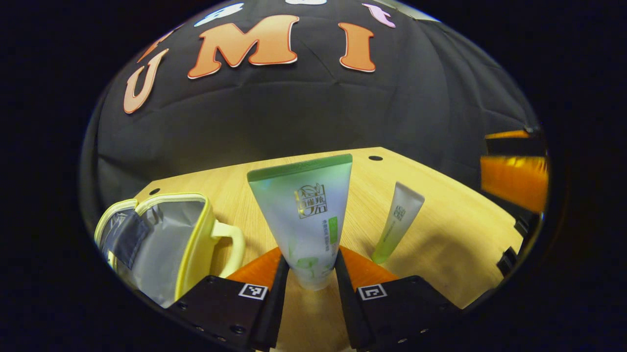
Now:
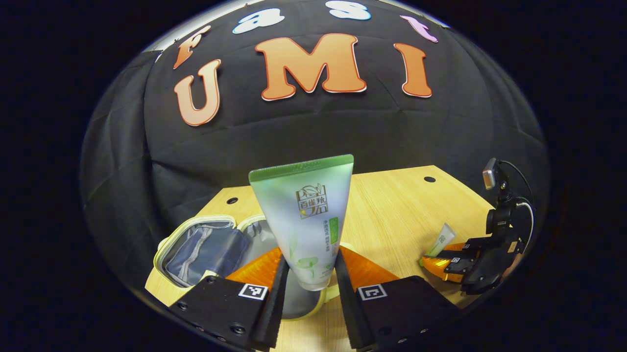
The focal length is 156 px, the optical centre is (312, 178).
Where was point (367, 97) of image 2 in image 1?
[297, 68]
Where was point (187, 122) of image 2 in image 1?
[125, 111]
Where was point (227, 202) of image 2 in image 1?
[150, 193]
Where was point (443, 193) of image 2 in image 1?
[392, 170]
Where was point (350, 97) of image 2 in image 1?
[278, 69]
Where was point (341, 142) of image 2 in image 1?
[267, 118]
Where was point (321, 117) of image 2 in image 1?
[243, 91]
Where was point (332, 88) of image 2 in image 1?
[258, 61]
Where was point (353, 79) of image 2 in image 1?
[283, 52]
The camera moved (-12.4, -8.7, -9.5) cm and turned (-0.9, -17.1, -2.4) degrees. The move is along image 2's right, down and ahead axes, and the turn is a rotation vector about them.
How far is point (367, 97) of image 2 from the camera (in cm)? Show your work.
Same point in image 1: (297, 68)
Lens distortion: too large to triangulate
Depth ~ 50.2 cm
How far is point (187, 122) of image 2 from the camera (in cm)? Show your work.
Same point in image 1: (125, 111)
Lens distortion: too large to triangulate
Depth ~ 52.1 cm
